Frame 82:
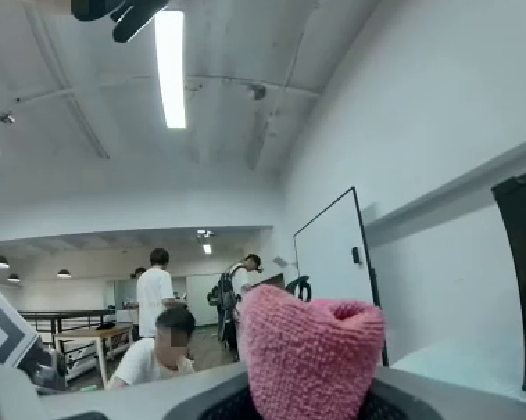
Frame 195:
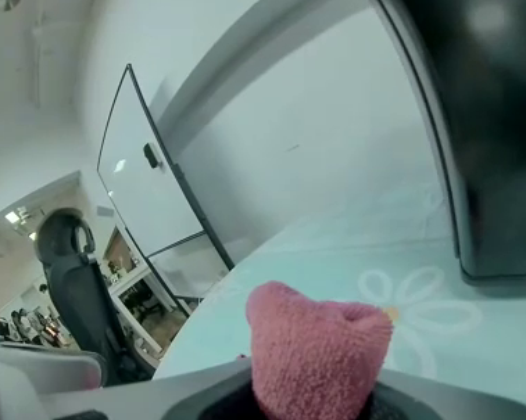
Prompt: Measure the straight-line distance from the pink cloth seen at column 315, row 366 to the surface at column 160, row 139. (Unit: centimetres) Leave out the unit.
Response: 106.5

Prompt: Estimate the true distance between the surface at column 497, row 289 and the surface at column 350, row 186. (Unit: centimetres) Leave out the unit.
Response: 70.9

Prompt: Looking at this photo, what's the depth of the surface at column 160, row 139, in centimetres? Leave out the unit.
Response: 92.7

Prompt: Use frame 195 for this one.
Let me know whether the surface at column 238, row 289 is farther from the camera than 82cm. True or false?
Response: false

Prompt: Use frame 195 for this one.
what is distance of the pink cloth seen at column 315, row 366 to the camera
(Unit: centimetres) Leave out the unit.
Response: 4.8

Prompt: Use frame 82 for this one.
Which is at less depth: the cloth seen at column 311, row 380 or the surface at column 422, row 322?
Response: cloth seen at column 311, row 380

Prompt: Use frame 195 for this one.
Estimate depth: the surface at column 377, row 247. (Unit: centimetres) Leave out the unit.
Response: 27.6

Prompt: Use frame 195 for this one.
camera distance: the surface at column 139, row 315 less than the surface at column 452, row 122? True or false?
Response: false

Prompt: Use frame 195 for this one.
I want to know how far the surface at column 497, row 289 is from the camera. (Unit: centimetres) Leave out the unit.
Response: 10.1

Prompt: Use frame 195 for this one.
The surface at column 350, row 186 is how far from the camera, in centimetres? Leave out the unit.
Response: 77.9

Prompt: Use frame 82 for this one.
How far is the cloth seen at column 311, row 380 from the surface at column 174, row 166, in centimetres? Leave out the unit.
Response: 374.2

